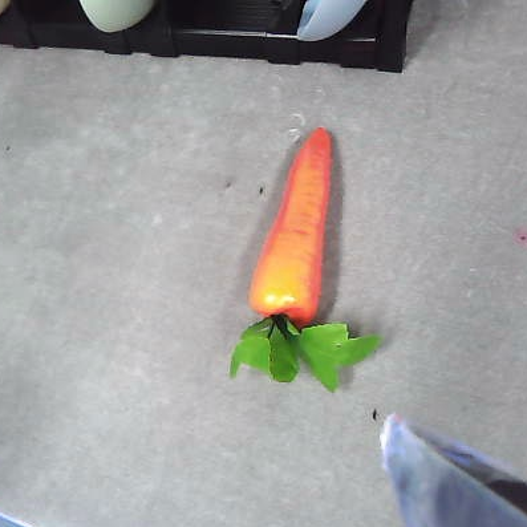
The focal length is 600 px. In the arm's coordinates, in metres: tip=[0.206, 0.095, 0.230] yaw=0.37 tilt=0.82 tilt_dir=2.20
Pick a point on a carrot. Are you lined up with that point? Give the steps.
Carrot: at (286, 279)
Going straight down, the gripper lands at: (284, 522)
Error right in the image ≈ 0.013 m
Error up in the image ≈ 0.128 m
Image right, in the arm's axes = (cos(yaw), sin(yaw)) = (cos(0.37), sin(0.37)) = (0.932, 0.362)
Image up, in the arm's axes = (-sin(yaw), cos(yaw)) = (-0.362, 0.932)
Move = error right × image right + error up × image up = 0.013 × (0.932, 0.362) + 0.128 × (-0.362, 0.932) = (-0.034, 0.124) m
Target = tip + move = (0.206, 0.095) + (-0.034, 0.124) = (0.172, 0.219) m
Distance to move = √((-0.034)² + 0.124²) = 0.129 m
Lined up (within 0.02 m)? 0.129 ≥ 0.02, so no
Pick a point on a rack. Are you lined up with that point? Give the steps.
Rack: at (256, 29)
Going straight down, the gripper lands at: (284, 522)
Error right in the image ≈ 0.004 m
Error up in the image ≈ 0.330 m
Image right, in the arm's axes = (cos(yaw), sin(yaw)) = (cos(0.37), sin(0.37)) = (0.932, 0.362)
Image up, in the arm's axes = (-sin(yaw), cos(yaw)) = (-0.362, 0.932)
Move = error right × image right + error up × image up = 0.004 × (0.932, 0.362) + 0.330 × (-0.362, 0.932) = (-0.116, 0.309) m
Target = tip + move = (0.206, 0.095) + (-0.116, 0.309) = (0.090, 0.404) m
Distance to move = √((-0.116)² + 0.309²) = 0.330 m
Lined up (within 0.02 m)? 0.330 ≥ 0.02, so no
